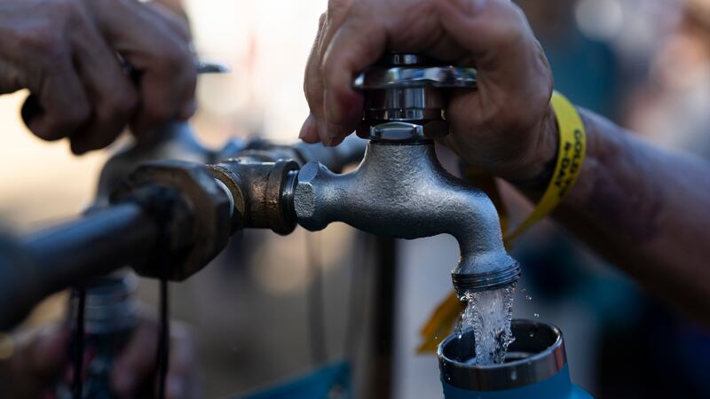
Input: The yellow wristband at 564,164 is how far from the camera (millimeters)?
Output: It's about 556 mm away.
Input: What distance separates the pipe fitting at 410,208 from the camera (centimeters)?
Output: It's roughly 44.3 cm from the lens.
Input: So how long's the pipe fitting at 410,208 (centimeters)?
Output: 9.0 cm end to end.
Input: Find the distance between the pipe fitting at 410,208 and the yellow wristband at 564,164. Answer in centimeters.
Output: About 13.8 cm, straight-line.
